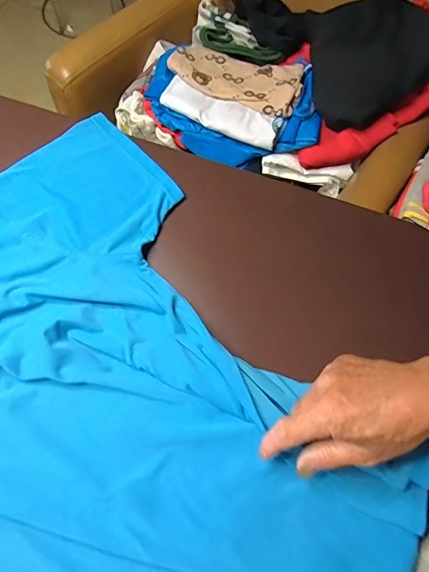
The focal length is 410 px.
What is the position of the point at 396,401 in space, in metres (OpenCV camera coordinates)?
(0.142, 0.090, 0.317)

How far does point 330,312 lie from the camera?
55.1cm

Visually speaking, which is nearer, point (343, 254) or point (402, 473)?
point (402, 473)

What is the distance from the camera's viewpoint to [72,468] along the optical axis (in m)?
0.39

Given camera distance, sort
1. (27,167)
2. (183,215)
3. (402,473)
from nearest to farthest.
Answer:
(402,473) → (27,167) → (183,215)

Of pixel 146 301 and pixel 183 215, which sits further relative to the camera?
pixel 183 215

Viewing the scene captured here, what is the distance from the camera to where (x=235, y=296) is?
0.61 m

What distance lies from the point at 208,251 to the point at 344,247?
19.2 centimetres

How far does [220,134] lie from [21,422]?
596mm

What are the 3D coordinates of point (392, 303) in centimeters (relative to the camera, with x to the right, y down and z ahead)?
(22.4, 2.2, 51.1)

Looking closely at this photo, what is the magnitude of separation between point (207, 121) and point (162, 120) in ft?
0.30

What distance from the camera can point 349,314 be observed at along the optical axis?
0.54 metres

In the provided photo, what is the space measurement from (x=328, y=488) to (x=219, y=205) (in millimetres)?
370

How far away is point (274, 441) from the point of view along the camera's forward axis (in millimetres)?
356

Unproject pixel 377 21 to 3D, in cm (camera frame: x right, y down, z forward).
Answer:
(27.7, -44.9, 68.8)

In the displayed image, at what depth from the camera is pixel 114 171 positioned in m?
0.53

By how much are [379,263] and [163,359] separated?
29.8cm

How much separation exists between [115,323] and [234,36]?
0.72 meters

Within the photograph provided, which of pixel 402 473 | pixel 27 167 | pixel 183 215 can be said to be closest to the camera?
pixel 402 473

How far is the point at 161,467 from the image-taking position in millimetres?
395

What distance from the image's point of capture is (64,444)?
0.40 metres

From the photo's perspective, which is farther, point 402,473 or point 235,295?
point 235,295

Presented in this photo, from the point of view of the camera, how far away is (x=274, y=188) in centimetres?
53.7
